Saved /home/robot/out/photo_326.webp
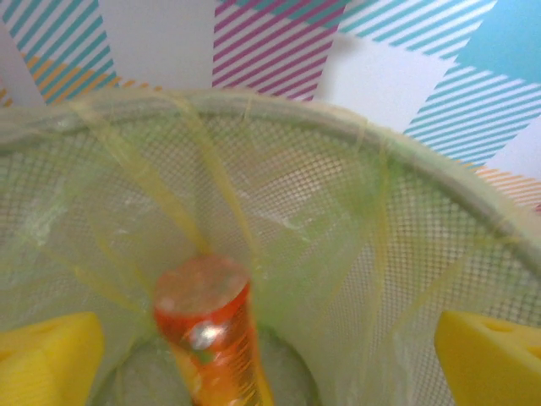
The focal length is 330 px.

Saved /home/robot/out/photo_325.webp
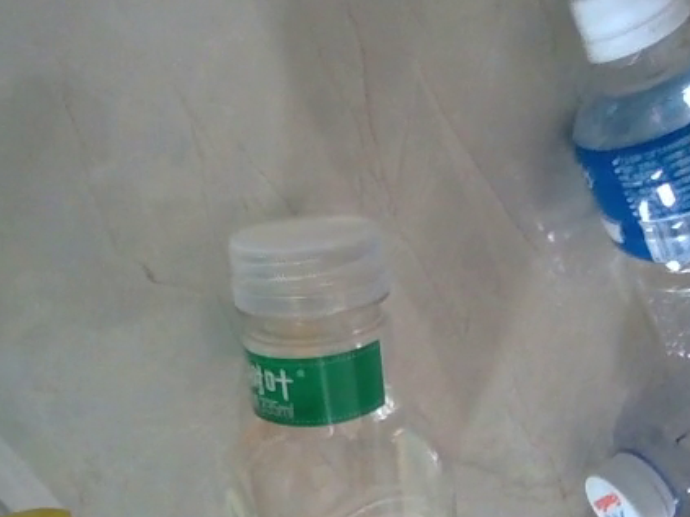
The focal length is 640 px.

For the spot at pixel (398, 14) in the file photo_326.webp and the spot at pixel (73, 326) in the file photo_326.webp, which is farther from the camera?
Between the spot at pixel (398, 14) in the file photo_326.webp and the spot at pixel (73, 326) in the file photo_326.webp, the object deeper in the scene is the spot at pixel (398, 14) in the file photo_326.webp.
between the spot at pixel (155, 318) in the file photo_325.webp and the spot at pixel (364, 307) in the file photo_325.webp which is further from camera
Of the spot at pixel (155, 318) in the file photo_325.webp and the spot at pixel (364, 307) in the file photo_325.webp, the one farther from the camera is the spot at pixel (155, 318) in the file photo_325.webp.
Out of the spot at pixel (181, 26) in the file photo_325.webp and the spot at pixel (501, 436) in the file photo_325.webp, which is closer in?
Measured from the camera, the closer of the spot at pixel (181, 26) in the file photo_325.webp and the spot at pixel (501, 436) in the file photo_325.webp is the spot at pixel (181, 26) in the file photo_325.webp.
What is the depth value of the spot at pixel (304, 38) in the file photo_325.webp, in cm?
The estimated depth of the spot at pixel (304, 38) in the file photo_325.webp from the camera is 18.8 cm.
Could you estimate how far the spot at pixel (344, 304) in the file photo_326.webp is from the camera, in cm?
The camera is separated from the spot at pixel (344, 304) in the file photo_326.webp by 22.2 cm.
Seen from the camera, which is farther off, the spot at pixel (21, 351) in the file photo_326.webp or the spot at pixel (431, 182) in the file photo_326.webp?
Of the spot at pixel (21, 351) in the file photo_326.webp and the spot at pixel (431, 182) in the file photo_326.webp, the more distant from the viewpoint is the spot at pixel (431, 182) in the file photo_326.webp.
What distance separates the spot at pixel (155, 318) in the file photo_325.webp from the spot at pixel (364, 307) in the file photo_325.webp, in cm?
Going straight from the spot at pixel (155, 318) in the file photo_325.webp to the spot at pixel (364, 307) in the file photo_325.webp covers 6.4 cm.
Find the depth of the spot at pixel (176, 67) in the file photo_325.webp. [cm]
From where the picture was taken, the spot at pixel (176, 67) in the file photo_325.webp is about 17.6 cm away.
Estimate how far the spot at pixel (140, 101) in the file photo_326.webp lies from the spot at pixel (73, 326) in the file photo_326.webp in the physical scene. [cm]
The vector from the spot at pixel (73, 326) in the file photo_326.webp to the spot at pixel (140, 101) in the file photo_326.webp has a length of 8.3 cm.
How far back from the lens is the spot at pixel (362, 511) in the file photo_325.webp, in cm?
The scene depth at the spot at pixel (362, 511) in the file photo_325.webp is 22.2 cm.
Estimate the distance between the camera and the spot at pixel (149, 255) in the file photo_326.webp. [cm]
The z-distance from the camera to the spot at pixel (149, 255) in the file photo_326.webp is 20.4 cm.
